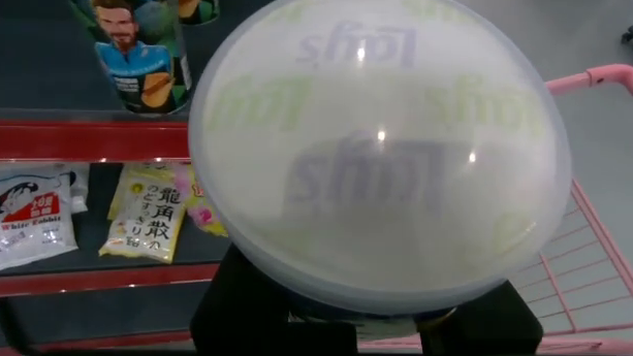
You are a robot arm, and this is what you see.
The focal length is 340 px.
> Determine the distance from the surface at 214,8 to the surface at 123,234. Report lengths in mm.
That's roughly 460 millimetres.
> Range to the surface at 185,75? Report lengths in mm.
Looks like 290 millimetres.
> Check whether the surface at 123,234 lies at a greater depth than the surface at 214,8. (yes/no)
yes
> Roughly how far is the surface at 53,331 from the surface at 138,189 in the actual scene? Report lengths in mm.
It comes to 554 millimetres.
